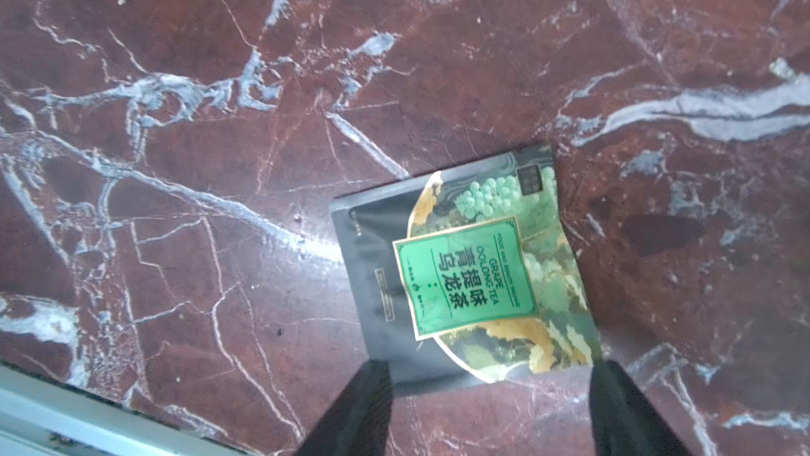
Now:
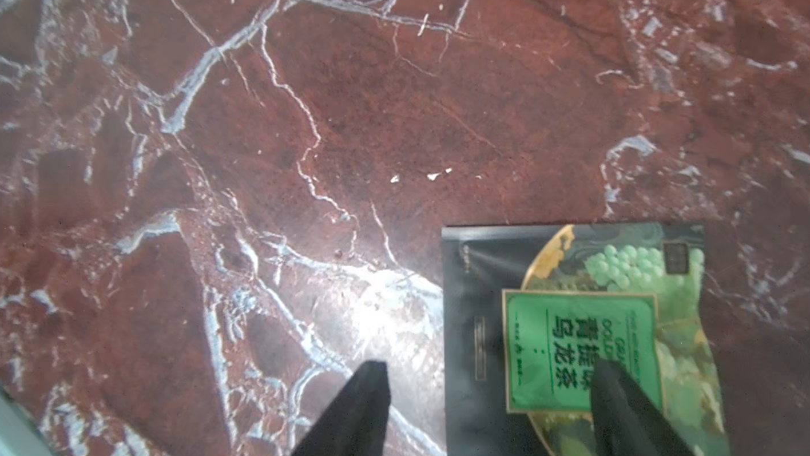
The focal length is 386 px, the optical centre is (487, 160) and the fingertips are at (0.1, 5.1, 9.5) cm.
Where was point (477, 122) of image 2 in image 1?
out of view
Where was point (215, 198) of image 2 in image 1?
out of view
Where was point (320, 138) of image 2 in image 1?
out of view
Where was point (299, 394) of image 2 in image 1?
[105, 206]
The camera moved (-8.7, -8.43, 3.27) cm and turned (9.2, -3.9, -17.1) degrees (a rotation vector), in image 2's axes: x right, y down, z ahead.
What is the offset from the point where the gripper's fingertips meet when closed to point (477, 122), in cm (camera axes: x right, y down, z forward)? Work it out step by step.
Match in image 1: out of view, so can't triangulate
Depth ≈ 15.1 cm
Right of the camera = (x − centre x) × depth ÷ focal length = (477 − 487) × 15.1 ÷ 386 = -0.4 cm
Down from the camera = (y − centre y) × depth ÷ focal length = (122 − 160) × 15.1 ÷ 386 = -1.5 cm
Offset = (right, down, depth) − fingertips = (-0.4, -1.5, 15.1) − (0.1, 5.1, 9.5) = (-0.5, -6.6, 5.6) cm
Between the fingers? no
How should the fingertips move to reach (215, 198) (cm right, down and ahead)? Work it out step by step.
Match in image 1: out of view, so can't triangulate
Depth ≈ 16.3 cm
Right of the camera = (x − centre x) × depth ÷ focal length = (215 − 487) × 16.3 ÷ 386 = -11.5 cm
Down from the camera = (y − centre y) × depth ÷ focal length = (198 − 160) × 16.3 ÷ 386 = 1.6 cm
Offset = (right, down, depth) − fingertips = (-11.5, 1.6, 16.3) − (0.1, 5.1, 9.5) = (-11.6, -3.5, 6.8) cm
Between the fingers? no
